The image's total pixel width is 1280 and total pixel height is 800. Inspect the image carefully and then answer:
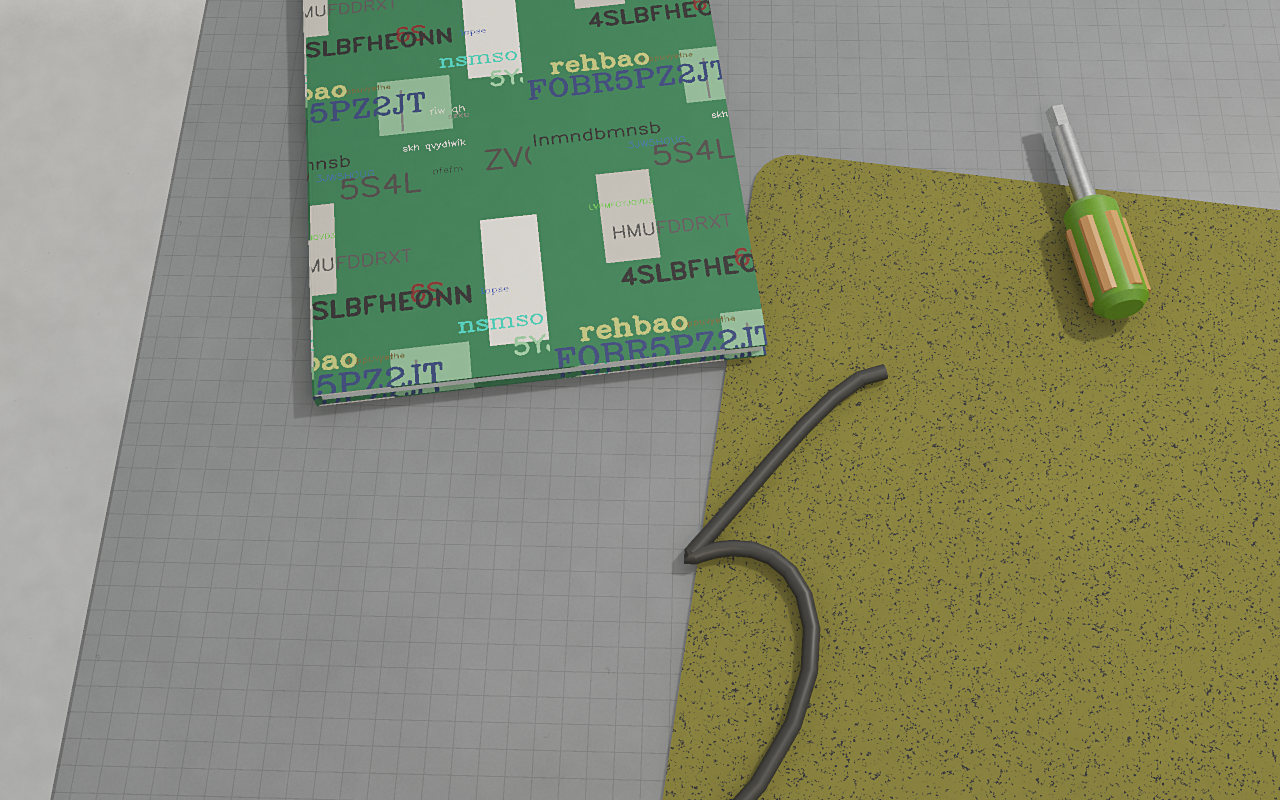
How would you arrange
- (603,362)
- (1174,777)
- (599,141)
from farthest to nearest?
(599,141) > (603,362) > (1174,777)

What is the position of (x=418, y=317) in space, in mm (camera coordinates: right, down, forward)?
(-84, -31, 581)

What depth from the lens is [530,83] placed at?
0.63m

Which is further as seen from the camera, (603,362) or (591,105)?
(591,105)

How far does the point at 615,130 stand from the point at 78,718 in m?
0.30

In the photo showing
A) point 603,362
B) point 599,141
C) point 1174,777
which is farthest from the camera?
point 599,141

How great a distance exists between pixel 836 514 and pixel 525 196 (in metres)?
0.18

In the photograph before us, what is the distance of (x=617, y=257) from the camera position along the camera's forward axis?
1.936 ft

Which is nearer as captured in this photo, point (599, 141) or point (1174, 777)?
point (1174, 777)

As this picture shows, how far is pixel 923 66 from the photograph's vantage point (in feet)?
2.10

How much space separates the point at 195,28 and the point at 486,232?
125.7cm

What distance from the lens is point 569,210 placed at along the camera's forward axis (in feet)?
1.97

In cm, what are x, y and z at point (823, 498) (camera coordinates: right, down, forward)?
(6.7, 3.6, 55.5)

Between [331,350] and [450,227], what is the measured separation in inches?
2.69

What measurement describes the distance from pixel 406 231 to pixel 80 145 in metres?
1.19

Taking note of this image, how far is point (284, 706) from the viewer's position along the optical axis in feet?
1.73

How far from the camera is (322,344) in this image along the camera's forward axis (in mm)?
577

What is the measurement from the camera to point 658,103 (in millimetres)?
621

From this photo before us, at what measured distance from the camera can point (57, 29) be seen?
1.72 m

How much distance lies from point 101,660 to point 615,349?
0.21 meters

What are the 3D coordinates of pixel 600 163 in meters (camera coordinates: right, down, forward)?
(-0.016, -0.094, 0.609)

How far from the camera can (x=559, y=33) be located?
638mm
